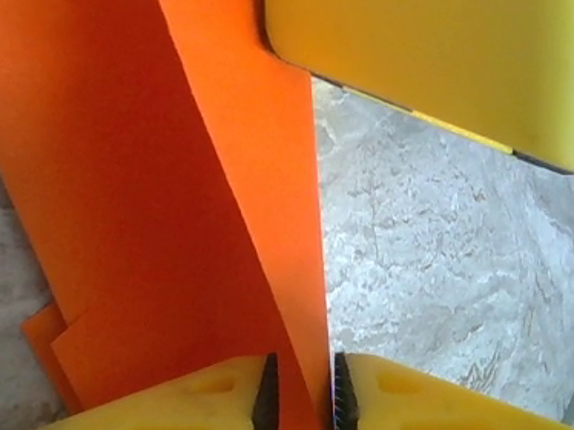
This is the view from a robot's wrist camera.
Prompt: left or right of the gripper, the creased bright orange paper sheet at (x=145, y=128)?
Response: Left.

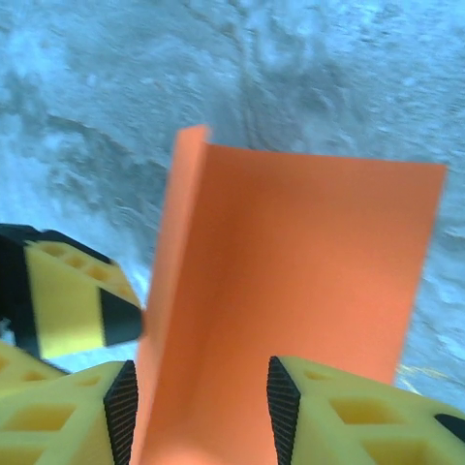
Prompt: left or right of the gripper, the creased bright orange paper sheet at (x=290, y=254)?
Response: Right.

